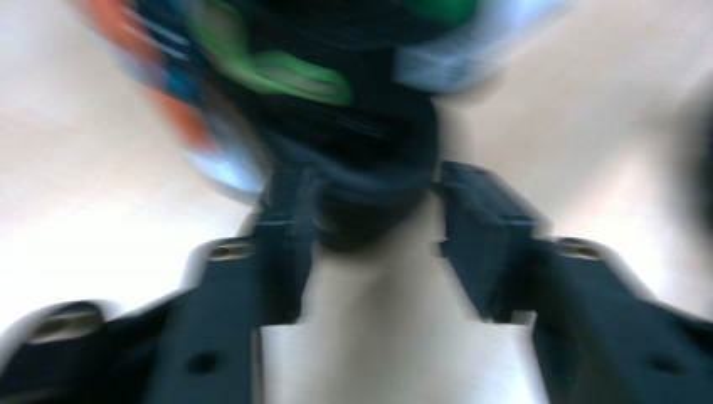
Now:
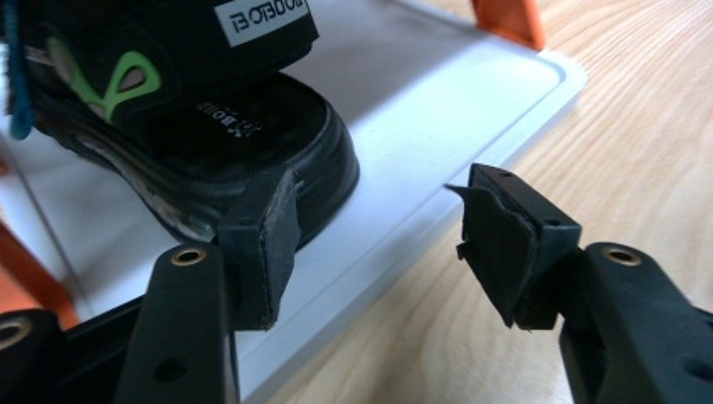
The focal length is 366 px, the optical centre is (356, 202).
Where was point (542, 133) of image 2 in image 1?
[546, 21]
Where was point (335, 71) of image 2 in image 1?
out of view
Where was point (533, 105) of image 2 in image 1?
out of view
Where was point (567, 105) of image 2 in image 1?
out of view
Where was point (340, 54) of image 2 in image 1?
out of view
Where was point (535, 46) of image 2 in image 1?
out of view
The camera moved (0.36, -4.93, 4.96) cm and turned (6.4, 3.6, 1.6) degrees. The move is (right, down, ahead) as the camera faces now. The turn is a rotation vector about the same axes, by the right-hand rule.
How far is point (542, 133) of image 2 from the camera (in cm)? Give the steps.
Match in image 1: (546, 21)
Lens distortion: small
Without the rotation = (546, 21) rotated by (-6.4, -3.6, -1.6) degrees = (506, 69)
Disparity in y = 69 - 133 = -64 px
Pixels from centre = 69 - 202 = -133 px
Depth = (focal length · move down - pixels from centre · move ahead) / disparity = (366 · (-4.93) - (-133) · 4.96) / (-64) = (-1804.38 - (-659.68)) / (-64) = -1144.7 / (-64) = 17.9 cm
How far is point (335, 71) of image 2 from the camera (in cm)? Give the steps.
Match in image 1: out of view, so can't triangulate
Depth ≈ 19.4 cm
